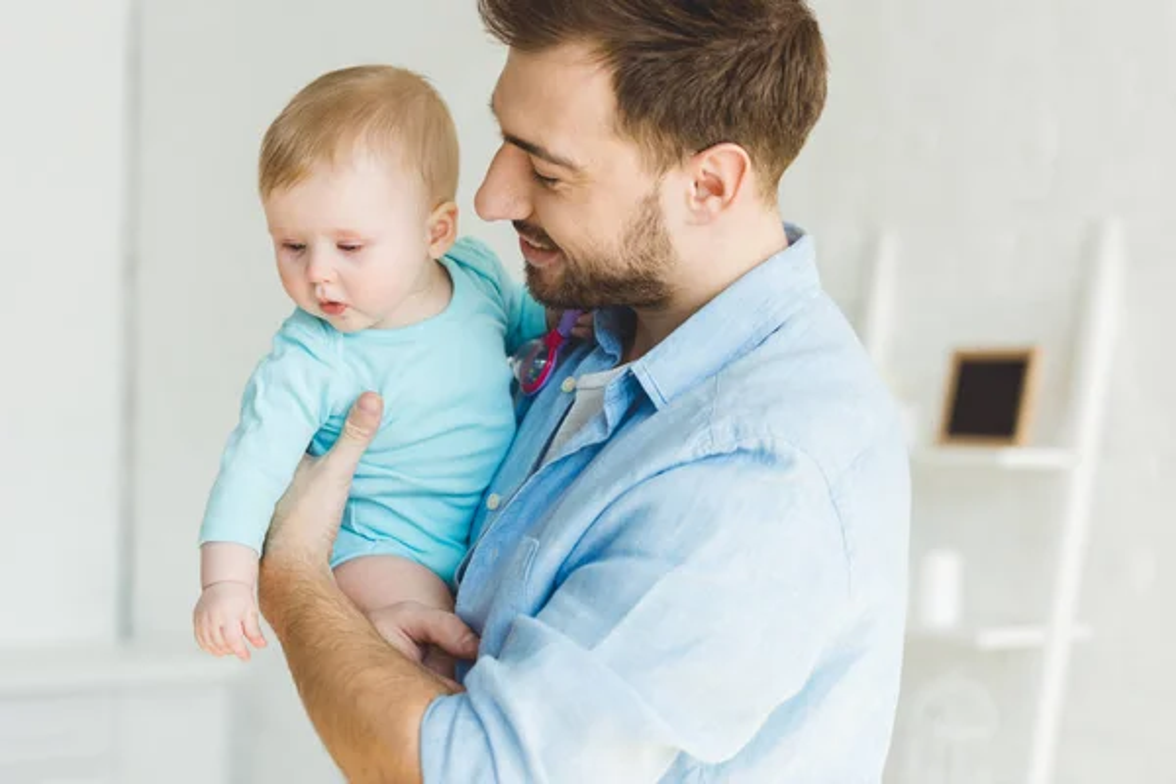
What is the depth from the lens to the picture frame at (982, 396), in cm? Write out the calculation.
Edge pixels: (945, 394), (1032, 394)
Real size parallel to the image plane ≈ 17.3 cm
Size in the image = 1032 − 945 = 87 px
Focal length ≈ 1600 px
Depth = focal length × real size ÷ size in the image = 1600 × 17.3 ÷ 87 = 318.2 cm
